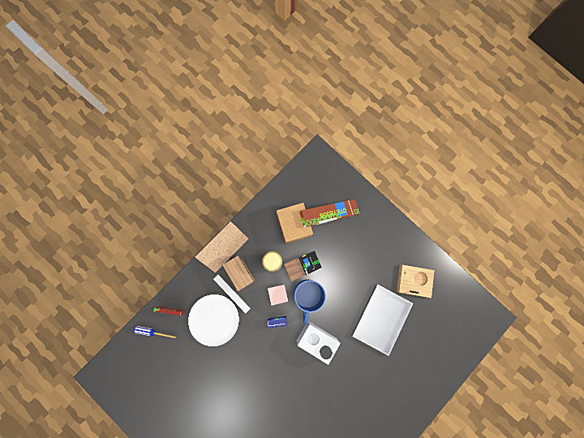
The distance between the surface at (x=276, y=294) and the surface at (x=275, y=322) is 8.0 centimetres.
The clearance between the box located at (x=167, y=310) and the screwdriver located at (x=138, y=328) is 5.6 centimetres.
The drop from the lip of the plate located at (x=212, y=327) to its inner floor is 1.1 centimetres.
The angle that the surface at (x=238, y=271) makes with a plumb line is 90°.
